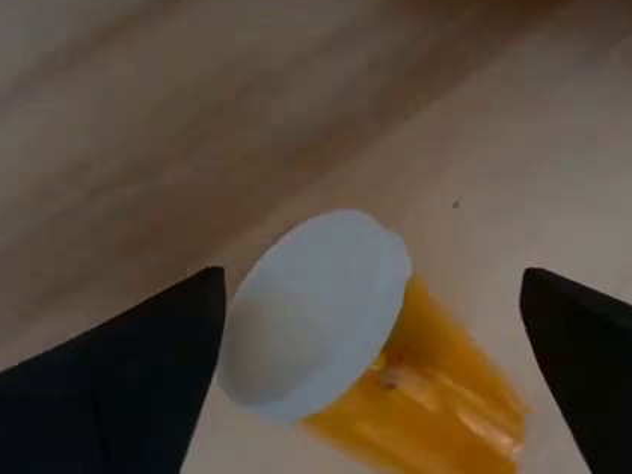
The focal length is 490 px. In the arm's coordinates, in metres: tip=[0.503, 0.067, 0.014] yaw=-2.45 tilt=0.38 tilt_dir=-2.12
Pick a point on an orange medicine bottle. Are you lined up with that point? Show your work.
Orange medicine bottle: at (430, 399)
Where the gripper would land: (379, 291)
Gap right in the image ≈ 0.018 m
Gap up in the image ≈ -0.036 m
Image right, in the arm's axes = (cos(yaw), sin(yaw)) = (cos(-2.45), sin(-2.45)) = (-0.770, -0.638)
Image up, in the arm's axes = (-sin(yaw), cos(yaw)) = (0.638, -0.770)
Move = gap right × image right + gap up × image up = 0.018 × (-0.770, -0.638) + (-0.036) × (0.638, -0.770) = (-0.037, 0.016) m
Goal = tip + move = (0.503, 0.067) + (-0.037, 0.016) = (0.466, 0.083) m
Distance to move = √((-0.037)² + 0.016²) = 0.040 m
Lined up (within 0.02 m)? 0.040 ≥ 0.02, so no
